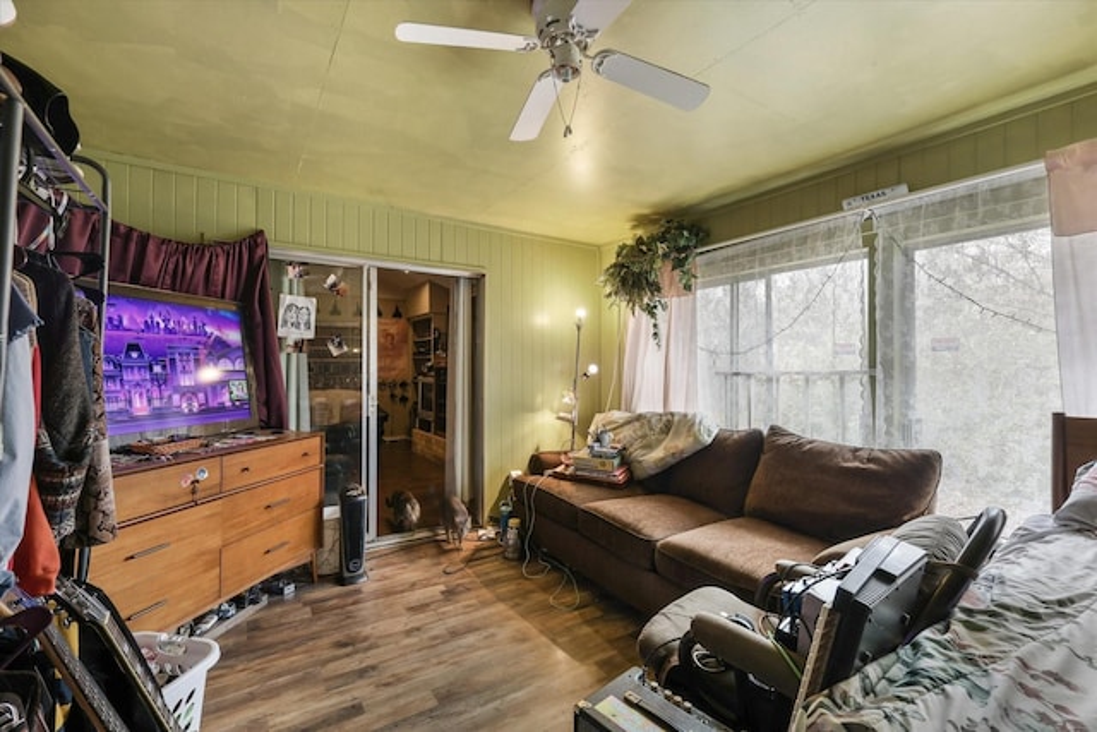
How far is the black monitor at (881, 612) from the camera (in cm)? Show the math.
Endpoints: (885, 536), (839, 682)
Actual size ≈ 26.9 cm
Size in the image = √((885 − 839)² + (682 − 536)²) = 153 px
Focal length ≈ 480 px
Distance = focal length × actual size / size in the image = 480 × 26.9 / 153 = 84.4 cm
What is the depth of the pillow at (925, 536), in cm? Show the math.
Endpoints: (891, 535), (967, 535)
Actual size ≈ 18.2 cm
Size in the image = 967 − 891 = 76 px
Distance = focal length × actual size / size in the image = 480 × 18.2 / 76 = 114.9 cm
